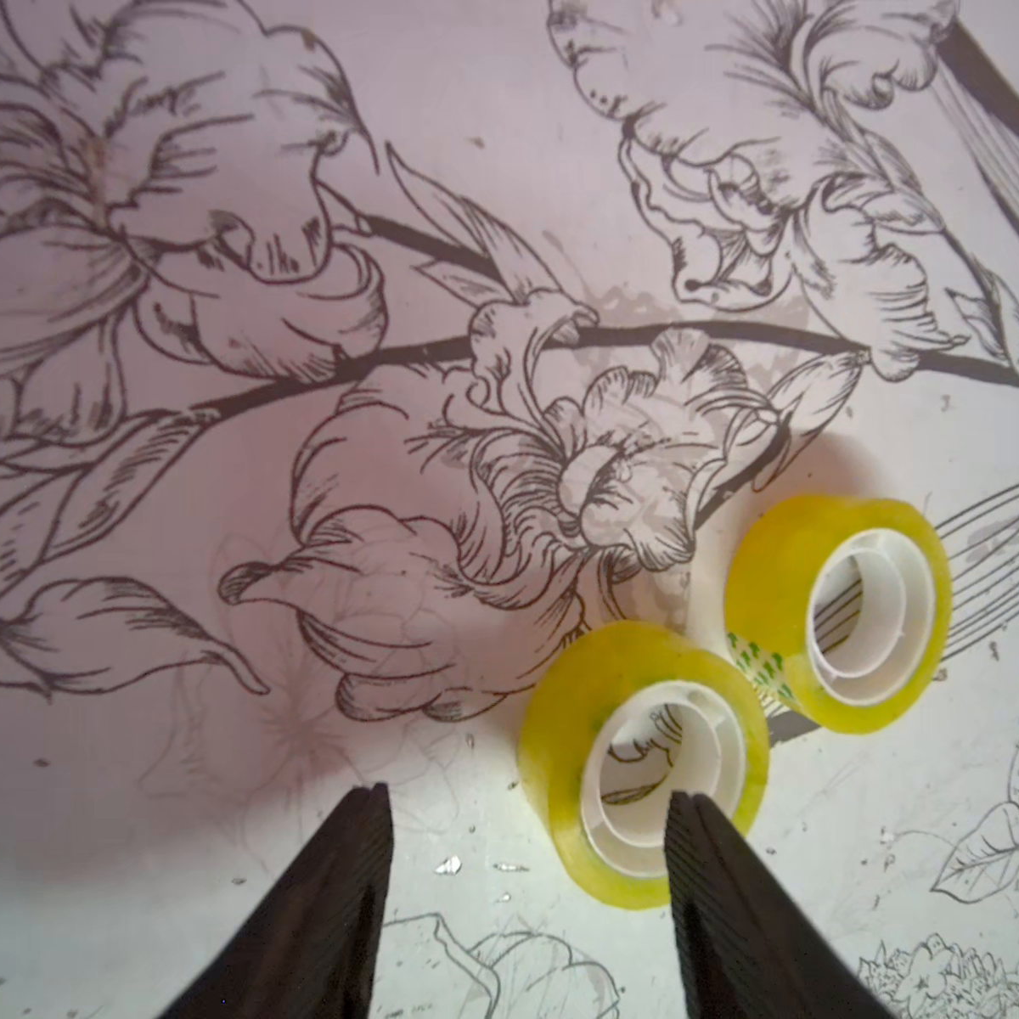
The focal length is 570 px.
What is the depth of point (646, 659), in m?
0.108
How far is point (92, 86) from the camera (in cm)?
8.6
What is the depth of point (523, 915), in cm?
11.9
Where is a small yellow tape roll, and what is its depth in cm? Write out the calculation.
Position in the image: (641, 695)
Edges: (551, 836), (734, 668)
Span in the image = √((734 - 551)² + (836 - 668)²) = 248 px
True span ≈ 4.6 cm
Distance from the camera = focal length × true span / span in the image = 570 × 4.6 / 248 = 10.6 cm
